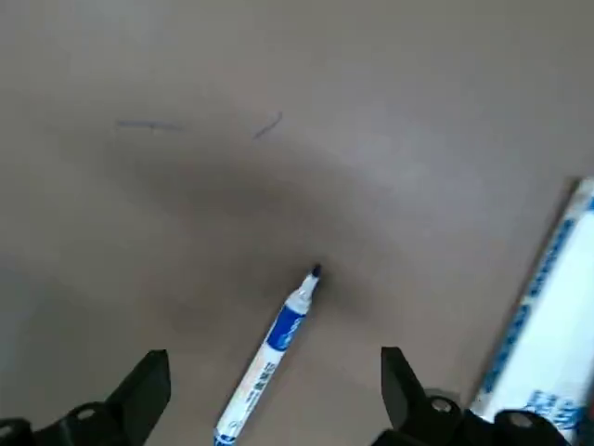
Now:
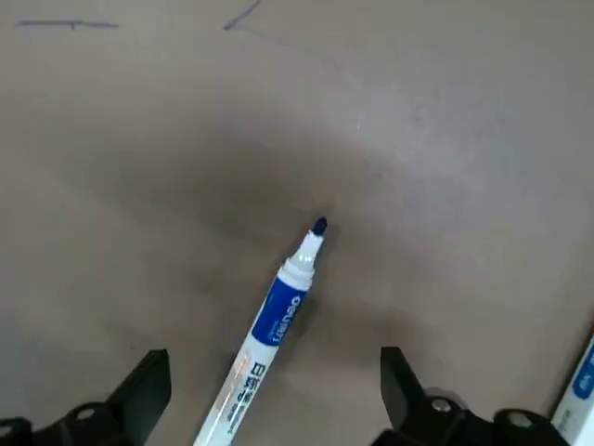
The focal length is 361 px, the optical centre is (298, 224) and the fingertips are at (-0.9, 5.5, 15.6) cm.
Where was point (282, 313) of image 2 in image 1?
[288, 329]
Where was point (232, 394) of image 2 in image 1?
[250, 384]
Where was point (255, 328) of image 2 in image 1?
[269, 338]
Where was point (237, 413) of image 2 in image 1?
[253, 397]
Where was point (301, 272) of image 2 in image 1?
[302, 301]
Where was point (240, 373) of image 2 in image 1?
[257, 369]
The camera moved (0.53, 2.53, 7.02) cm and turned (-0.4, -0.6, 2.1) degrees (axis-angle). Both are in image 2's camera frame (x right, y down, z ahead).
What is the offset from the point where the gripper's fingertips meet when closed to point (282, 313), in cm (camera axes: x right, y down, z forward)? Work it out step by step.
Same point in image 1: (288, 329)
Lens distortion: small
Corrected for the turn = (288, 329) rotated by (0.4, 0.6, -2.1) degrees = (296, 326)
Disparity in x = 296 - 282 = 14 px
Pixels from centre = 296 - 298 = -2 px
Depth = (focal length * move right - pixels from centre * move ahead) / disparity = (361 * 0.53 - (-2) * 7.02) / 14 = (191.33 - (-14.04)) / 14 = 205.37 / 14 = 14.7 cm
Right of the camera = (x - centre x) * depth / focal length = (282 - 298) * 14.7 / 361 = -0.7 cm
Down from the camera = (y - centre y) * depth / focal length = (313 - 224) * 14.7 / 361 = 3.6 cm
From the fingertips = (right, down, depth) - fingertips = (-0.7, 3.6, 14.7) - (-0.9, 5.5, 15.6) = (0.2, -1.9, -0.9) cm
Between the fingers? no
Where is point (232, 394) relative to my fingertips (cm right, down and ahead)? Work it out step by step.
Same point in image 1: (250, 384)
Lens distortion: small
Corrected for the turn = (250, 384) rotated by (0.4, 0.6, -2.1) degrees = (260, 382)
Disparity in x = 260 - 232 = 28 px
Pixels from centre = 260 - 298 = -38 px
Depth = (focal length * move right - pixels from centre * move ahead) / disparity = (361 * 0.53 - (-38) * 7.02) / 28 = (191.33 - (-266.76)) / 28 = 458.09 / 28 = 16.4 cm
Right of the camera = (x - centre x) * depth / focal length = (232 - 298) * 16.4 / 361 = -3.0 cm
Down from the camera = (y - centre y) * depth / focal length = (394 - 224) * 16.4 / 361 = 7.7 cm
From the fingertips = (right, down, depth) - fingertips = (-3.0, 7.7, 16.4) - (-0.9, 5.5, 15.6) = (-2.1, 2.2, 0.8) cm
Between the fingers? no
